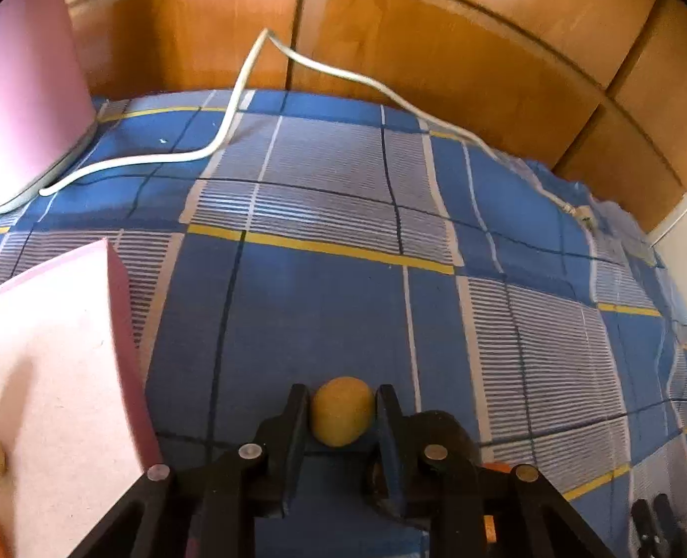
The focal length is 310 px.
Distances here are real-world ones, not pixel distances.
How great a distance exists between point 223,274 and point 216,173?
0.281 feet

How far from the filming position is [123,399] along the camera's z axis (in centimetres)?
7.8

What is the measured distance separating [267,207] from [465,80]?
280 mm

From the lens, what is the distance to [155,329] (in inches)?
4.85

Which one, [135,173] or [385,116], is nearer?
[135,173]

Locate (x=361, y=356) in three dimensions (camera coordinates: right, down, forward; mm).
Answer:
(8, 37, 142)

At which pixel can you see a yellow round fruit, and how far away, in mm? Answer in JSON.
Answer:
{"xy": [341, 409], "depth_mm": 104}

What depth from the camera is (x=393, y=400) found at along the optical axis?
0.325ft

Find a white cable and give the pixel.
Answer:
(224, 131)

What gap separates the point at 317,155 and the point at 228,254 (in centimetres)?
11.4

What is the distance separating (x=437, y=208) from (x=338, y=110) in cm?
14.1

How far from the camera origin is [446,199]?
230 mm

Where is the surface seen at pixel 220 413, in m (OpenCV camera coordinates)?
(-0.052, 0.055, 0.111)

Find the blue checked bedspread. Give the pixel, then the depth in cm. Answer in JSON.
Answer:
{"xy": [322, 309], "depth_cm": 15.1}

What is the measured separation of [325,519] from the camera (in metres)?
0.096

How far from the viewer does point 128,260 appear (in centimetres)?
13.8

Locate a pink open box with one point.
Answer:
[49, 364]

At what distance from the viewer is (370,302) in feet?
0.527

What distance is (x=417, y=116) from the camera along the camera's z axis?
0.274 metres

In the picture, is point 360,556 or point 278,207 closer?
point 360,556

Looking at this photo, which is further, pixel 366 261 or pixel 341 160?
pixel 341 160
